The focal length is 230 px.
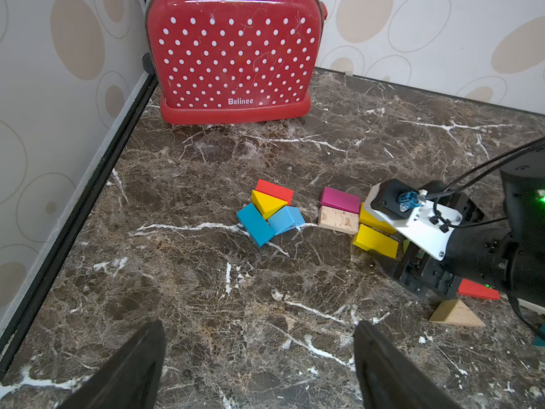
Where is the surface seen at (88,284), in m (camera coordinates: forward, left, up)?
(0.288, 0.248, -0.100)

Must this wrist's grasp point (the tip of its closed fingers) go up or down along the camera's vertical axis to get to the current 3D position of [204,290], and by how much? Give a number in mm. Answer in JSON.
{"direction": "down", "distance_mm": 60}

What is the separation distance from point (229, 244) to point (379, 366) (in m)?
0.279

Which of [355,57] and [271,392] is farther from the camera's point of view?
[355,57]

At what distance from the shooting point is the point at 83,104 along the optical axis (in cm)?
36.7

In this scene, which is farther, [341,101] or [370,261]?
[341,101]

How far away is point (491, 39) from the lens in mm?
493

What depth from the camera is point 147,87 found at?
50.8 cm

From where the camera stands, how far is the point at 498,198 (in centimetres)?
44.4

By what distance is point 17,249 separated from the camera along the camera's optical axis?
0.972ft

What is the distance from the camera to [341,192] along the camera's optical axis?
385mm

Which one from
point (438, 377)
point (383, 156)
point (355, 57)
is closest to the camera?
point (438, 377)

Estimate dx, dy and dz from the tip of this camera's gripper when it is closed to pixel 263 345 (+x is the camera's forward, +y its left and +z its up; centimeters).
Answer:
(19.6, 0.6, -11.8)

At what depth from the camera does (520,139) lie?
0.520 m

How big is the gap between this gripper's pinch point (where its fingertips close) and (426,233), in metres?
0.234

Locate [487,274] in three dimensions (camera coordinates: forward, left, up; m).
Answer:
(0.226, -0.198, -0.061)

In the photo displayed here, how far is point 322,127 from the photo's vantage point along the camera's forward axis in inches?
18.10

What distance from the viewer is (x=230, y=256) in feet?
1.084

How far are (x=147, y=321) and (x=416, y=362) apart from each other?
351mm

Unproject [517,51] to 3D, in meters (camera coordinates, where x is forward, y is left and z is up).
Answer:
(0.506, -0.501, 0.293)

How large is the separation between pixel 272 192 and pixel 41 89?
13.93 inches

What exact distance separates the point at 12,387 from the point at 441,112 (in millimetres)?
812

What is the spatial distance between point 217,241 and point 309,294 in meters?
0.149

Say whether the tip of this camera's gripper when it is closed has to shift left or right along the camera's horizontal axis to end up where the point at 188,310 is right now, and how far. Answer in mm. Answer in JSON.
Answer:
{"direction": "left", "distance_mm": 104}

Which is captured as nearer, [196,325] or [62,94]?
[196,325]

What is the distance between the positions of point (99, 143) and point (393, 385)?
53.2cm

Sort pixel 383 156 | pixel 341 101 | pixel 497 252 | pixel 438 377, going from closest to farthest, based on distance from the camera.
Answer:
1. pixel 497 252
2. pixel 438 377
3. pixel 383 156
4. pixel 341 101
